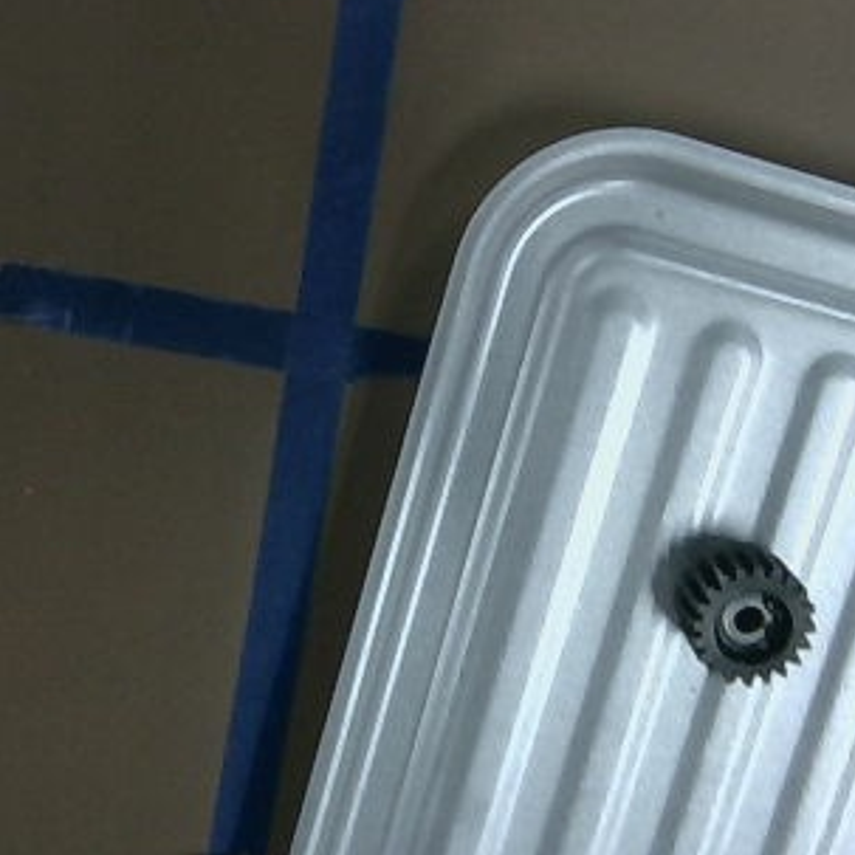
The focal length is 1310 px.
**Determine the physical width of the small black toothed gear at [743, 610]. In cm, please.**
2.3 cm, roughly.

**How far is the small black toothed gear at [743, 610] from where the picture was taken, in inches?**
It's roughly 8.8 in from the lens.

